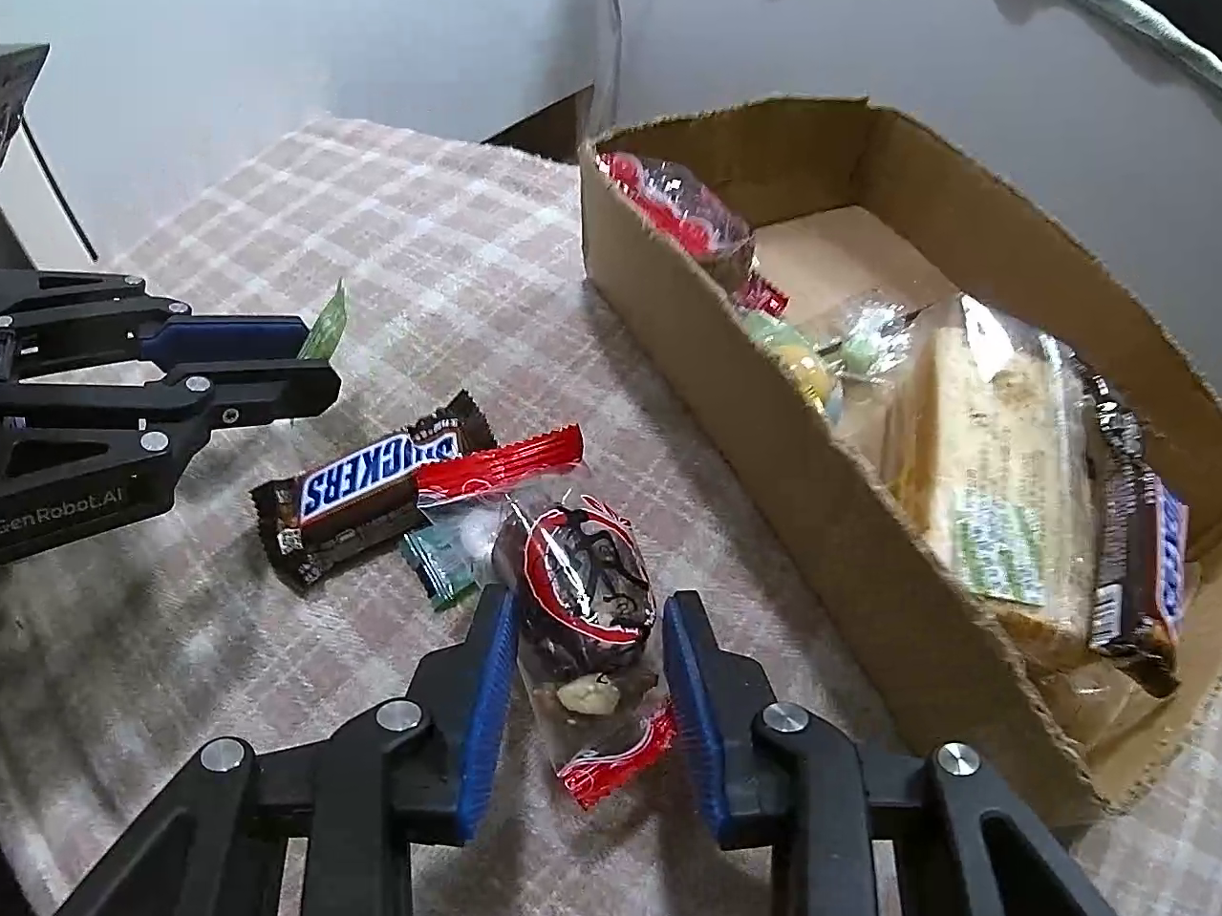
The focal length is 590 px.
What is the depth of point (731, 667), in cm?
9.1
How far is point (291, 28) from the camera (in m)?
0.327
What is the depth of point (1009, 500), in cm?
12.9
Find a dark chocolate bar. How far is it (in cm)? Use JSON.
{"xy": [317, 518], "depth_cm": 16.2}
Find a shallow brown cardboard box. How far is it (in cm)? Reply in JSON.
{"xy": [858, 199], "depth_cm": 26.2}
